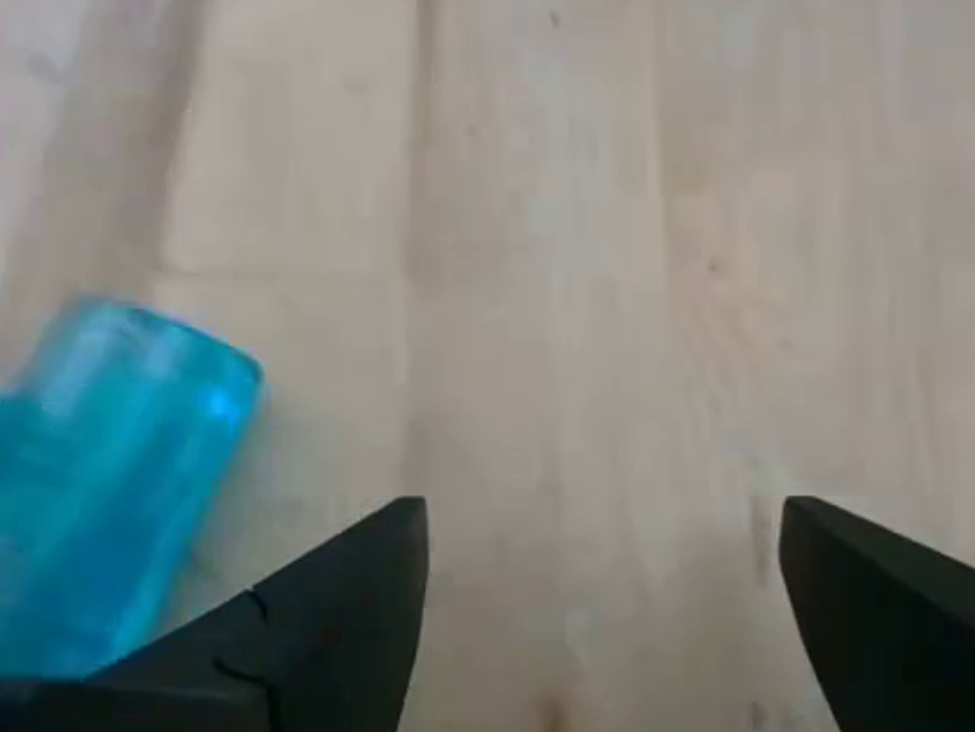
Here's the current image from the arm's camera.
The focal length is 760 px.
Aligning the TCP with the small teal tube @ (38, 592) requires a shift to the left.
